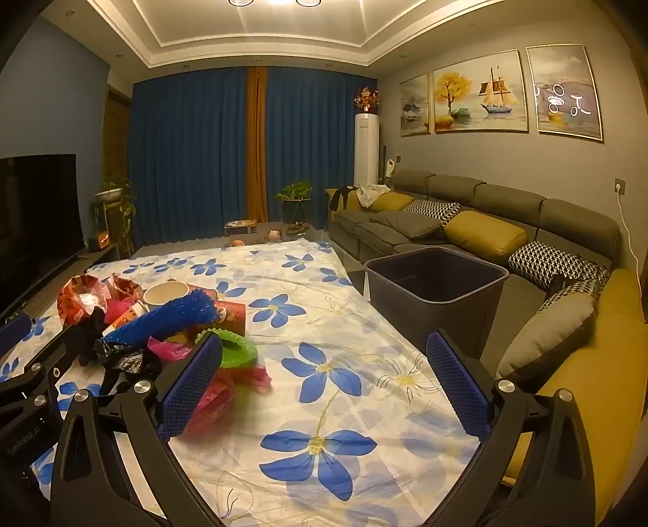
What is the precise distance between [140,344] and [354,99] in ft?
12.670

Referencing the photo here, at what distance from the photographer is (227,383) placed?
21.7 cm

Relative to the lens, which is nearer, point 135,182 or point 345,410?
point 345,410

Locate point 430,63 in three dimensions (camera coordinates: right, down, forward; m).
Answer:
(1.265, -2.345, 2.002)

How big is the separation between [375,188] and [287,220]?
1.629 m

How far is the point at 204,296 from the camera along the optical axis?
0.252 m

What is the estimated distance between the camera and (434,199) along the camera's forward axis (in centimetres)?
228.3

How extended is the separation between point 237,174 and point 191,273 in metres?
2.904

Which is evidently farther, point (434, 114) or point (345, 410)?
point (434, 114)

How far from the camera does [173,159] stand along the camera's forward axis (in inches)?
106.31

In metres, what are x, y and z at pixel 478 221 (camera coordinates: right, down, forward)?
(1.148, -0.323, 1.559)

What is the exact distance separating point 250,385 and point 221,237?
326.6 cm

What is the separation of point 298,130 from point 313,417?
3526mm

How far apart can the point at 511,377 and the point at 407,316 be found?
1.276ft

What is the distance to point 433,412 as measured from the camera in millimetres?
220

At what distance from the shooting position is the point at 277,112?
9.609 ft

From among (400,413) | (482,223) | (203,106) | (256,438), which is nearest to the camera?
(256,438)

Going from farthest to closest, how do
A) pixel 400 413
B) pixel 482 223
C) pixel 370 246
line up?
pixel 370 246
pixel 482 223
pixel 400 413

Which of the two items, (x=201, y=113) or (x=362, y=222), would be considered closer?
(x=362, y=222)

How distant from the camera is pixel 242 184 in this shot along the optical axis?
3.133 m

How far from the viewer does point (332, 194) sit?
2912mm

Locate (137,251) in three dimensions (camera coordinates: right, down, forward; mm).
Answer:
(-2506, -192, 2733)

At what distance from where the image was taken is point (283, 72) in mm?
2726
